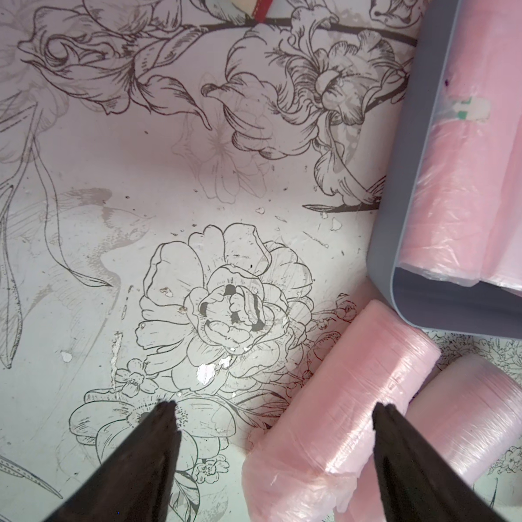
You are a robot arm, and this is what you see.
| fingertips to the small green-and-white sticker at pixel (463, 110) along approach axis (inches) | 3.5 |
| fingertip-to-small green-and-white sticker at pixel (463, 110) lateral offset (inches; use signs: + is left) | -3.4 |
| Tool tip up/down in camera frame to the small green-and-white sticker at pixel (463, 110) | up |
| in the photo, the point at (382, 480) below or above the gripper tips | below |
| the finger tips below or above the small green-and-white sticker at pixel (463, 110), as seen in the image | below |
